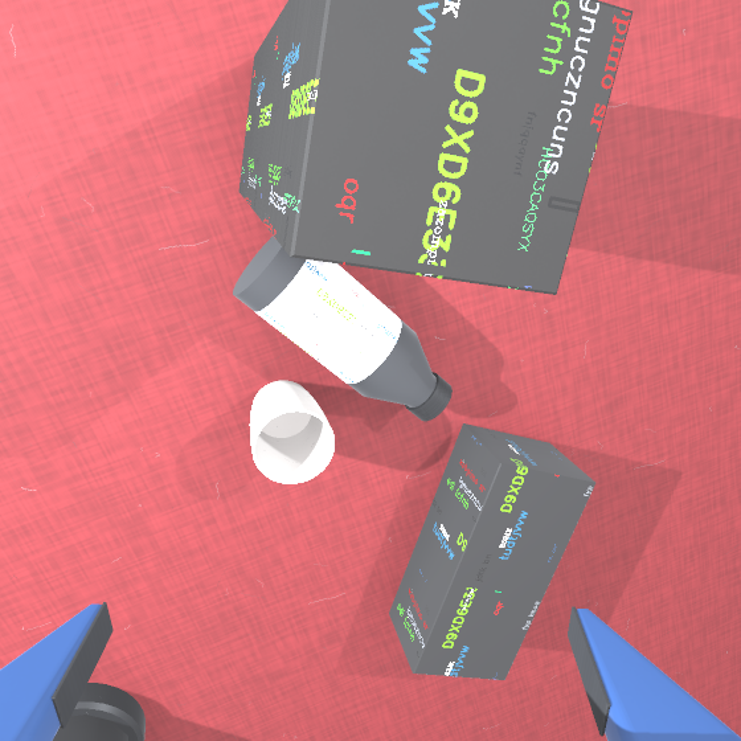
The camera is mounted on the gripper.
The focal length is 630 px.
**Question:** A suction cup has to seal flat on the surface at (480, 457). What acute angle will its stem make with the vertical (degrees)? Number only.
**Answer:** 90

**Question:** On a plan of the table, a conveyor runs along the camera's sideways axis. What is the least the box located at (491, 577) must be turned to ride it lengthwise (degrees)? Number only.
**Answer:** 71

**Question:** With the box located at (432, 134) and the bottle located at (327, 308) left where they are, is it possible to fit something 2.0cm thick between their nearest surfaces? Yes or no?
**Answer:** No

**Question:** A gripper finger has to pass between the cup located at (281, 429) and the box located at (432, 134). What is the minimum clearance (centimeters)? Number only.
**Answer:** 10.9

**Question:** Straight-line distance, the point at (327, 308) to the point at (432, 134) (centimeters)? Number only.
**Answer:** 19.9

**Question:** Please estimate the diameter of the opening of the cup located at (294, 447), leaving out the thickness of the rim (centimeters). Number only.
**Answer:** 4.4

